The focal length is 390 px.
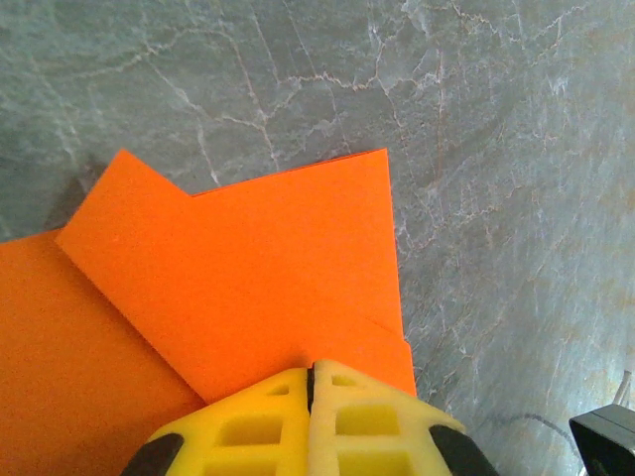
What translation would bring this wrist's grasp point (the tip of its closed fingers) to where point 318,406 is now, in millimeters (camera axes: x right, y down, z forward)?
(0, -5, -24)

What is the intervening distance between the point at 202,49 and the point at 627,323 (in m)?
0.60

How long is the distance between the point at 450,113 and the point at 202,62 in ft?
0.30

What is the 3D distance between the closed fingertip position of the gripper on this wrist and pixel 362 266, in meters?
0.03

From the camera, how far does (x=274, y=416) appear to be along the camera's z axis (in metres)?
0.07

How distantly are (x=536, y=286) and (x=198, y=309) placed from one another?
0.664 feet

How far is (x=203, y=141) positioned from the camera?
2.80 inches

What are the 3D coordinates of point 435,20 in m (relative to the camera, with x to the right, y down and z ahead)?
(0.038, -0.067, 0.119)

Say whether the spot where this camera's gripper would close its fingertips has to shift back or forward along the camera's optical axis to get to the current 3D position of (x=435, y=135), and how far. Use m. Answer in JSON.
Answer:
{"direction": "forward", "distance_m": 0.032}

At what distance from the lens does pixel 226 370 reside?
7.8cm

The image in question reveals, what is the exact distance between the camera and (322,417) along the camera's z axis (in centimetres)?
6.6

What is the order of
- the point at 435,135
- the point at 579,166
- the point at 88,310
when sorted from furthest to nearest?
1. the point at 579,166
2. the point at 435,135
3. the point at 88,310

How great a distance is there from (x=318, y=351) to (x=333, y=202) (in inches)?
1.41

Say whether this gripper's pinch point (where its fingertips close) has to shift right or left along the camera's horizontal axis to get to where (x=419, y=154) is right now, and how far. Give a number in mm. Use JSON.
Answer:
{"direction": "right", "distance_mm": 32}

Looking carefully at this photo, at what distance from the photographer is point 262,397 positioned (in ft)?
0.24

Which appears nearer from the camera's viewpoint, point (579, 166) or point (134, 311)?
point (134, 311)

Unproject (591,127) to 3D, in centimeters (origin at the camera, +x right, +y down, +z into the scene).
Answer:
(18.9, -7.5, 26.1)

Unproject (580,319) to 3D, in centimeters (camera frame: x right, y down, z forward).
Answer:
(20.9, 6.3, 30.1)

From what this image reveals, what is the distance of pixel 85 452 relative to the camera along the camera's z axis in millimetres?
63

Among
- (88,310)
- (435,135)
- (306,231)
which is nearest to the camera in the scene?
(88,310)

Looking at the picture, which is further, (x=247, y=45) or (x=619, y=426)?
(x=619, y=426)

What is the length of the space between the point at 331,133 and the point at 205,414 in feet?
0.22

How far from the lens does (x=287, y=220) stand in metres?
0.09

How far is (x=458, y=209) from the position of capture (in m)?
0.14

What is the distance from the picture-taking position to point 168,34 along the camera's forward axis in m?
0.07

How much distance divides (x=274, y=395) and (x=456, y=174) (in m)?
0.10
